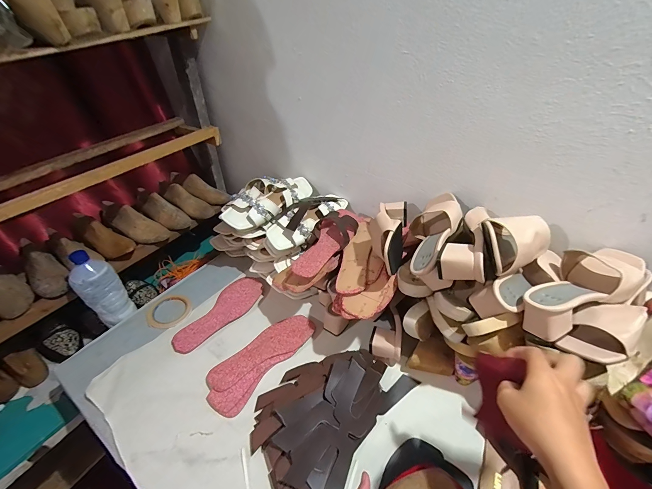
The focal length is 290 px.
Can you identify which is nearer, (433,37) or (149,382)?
(433,37)

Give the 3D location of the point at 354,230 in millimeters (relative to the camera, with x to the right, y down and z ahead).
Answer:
(67, -34, 691)

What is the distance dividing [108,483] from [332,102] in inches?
59.86

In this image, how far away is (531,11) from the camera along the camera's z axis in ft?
1.390

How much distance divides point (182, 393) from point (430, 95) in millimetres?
763

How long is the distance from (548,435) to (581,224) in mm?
437

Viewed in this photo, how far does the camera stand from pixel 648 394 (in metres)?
0.393

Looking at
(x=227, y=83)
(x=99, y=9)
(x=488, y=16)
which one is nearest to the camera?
(x=488, y=16)

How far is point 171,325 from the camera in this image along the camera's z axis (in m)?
0.701

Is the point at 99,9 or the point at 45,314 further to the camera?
the point at 45,314

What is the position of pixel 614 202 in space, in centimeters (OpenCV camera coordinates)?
(47.5, -6.9, 48.3)

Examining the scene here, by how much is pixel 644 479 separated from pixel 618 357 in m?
0.201

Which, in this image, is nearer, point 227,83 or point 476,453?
point 476,453

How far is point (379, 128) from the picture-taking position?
67.0 cm

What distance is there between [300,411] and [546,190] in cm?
59.8

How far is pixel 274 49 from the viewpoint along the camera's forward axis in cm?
71.0

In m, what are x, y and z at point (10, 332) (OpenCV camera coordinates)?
(-0.707, 0.197, 0.657)

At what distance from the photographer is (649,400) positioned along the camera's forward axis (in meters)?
0.388

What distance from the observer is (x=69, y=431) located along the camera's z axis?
69.6 cm

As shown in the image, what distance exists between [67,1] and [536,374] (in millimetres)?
910

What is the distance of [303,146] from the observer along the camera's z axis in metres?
0.824

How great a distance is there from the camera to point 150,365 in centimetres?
62.4

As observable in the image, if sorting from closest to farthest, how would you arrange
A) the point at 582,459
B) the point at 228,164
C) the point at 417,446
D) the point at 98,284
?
the point at 582,459 → the point at 417,446 → the point at 98,284 → the point at 228,164
